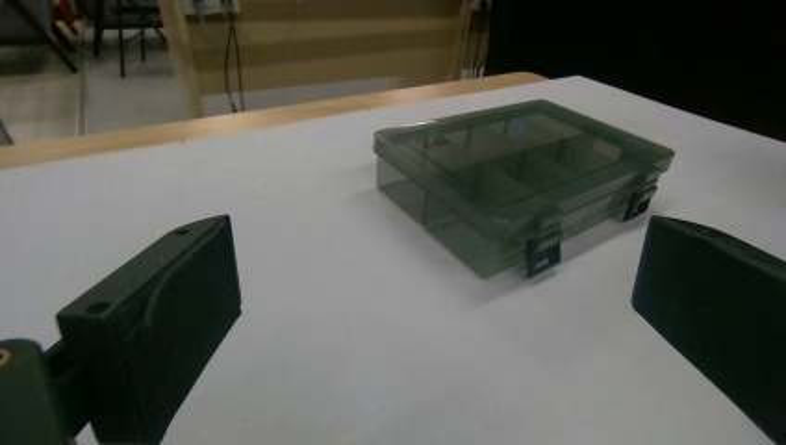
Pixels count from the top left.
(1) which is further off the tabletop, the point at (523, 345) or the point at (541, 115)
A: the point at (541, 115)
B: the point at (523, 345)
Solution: A
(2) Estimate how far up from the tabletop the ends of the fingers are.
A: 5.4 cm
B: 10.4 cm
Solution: B
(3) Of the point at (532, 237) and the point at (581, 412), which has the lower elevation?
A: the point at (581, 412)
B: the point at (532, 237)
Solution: A
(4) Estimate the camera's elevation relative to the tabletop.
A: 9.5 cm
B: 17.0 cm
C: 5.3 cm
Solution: B
